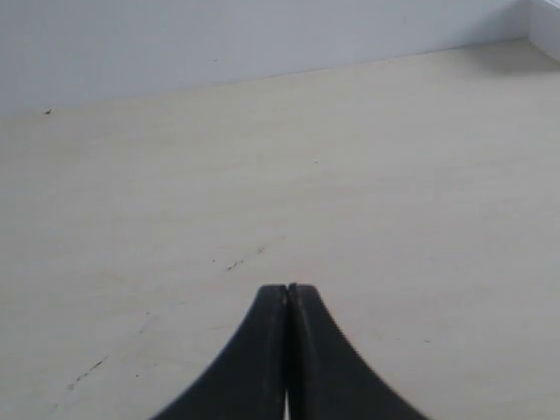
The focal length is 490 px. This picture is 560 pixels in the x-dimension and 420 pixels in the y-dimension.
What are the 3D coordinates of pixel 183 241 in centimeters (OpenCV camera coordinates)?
(-8.1, 2.6, 41.7)

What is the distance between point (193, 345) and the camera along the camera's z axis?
33.1 centimetres

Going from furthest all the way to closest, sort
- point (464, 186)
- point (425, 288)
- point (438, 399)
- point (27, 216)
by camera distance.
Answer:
1. point (27, 216)
2. point (464, 186)
3. point (425, 288)
4. point (438, 399)

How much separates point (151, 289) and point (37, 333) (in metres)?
0.082

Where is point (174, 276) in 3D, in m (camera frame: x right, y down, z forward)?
(-0.081, 0.051, 0.385)

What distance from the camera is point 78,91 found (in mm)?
650

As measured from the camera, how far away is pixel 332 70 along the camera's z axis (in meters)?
0.654

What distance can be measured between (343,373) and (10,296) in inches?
15.13

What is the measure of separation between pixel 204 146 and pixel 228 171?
6.4cm

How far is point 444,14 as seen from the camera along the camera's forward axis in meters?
0.624

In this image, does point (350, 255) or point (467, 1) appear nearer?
point (350, 255)

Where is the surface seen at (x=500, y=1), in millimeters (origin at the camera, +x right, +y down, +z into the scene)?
(280, -265, 618)

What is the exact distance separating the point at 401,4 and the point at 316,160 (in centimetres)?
27.1

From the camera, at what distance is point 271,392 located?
74mm

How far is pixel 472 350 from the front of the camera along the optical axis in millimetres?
299

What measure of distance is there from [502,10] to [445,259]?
0.429m

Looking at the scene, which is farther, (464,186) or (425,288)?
(464,186)

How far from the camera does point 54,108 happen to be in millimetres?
664

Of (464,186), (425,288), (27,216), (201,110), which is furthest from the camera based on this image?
(201,110)

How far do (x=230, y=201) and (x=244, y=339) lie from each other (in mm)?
365

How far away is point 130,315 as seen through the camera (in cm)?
36.0

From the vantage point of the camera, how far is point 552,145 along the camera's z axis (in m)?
0.449

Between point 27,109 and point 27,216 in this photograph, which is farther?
point 27,109
